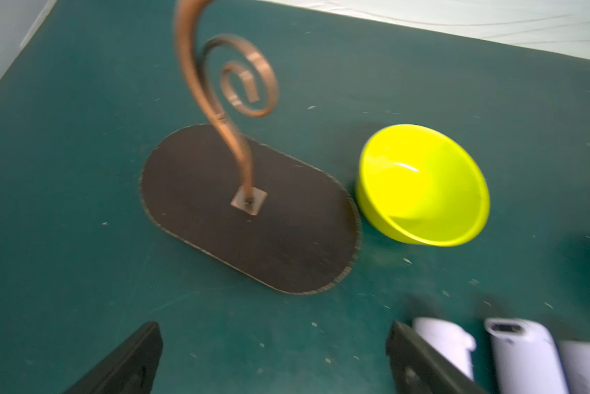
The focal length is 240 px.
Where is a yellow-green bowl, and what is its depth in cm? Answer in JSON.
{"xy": [423, 198], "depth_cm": 24.8}
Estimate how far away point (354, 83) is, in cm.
31.9
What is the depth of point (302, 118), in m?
0.29
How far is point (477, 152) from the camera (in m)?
0.29
